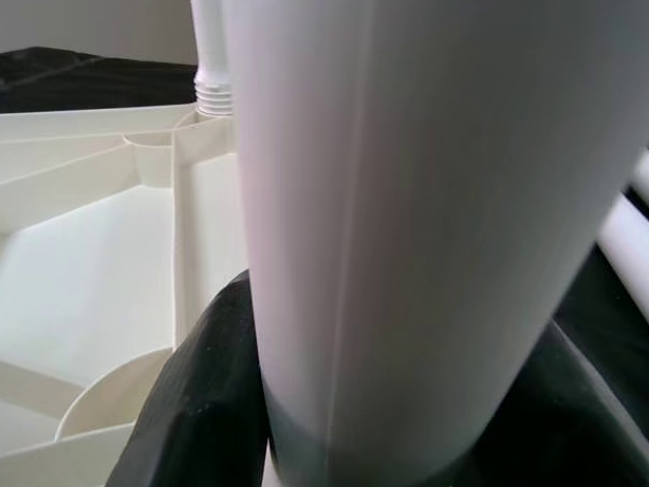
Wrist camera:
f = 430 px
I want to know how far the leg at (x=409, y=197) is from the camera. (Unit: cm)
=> 4.5 cm
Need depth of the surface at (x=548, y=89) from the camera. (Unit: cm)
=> 3.9 cm
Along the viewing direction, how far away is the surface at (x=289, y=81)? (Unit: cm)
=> 4.2 cm
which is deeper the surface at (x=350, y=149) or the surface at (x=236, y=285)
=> the surface at (x=236, y=285)
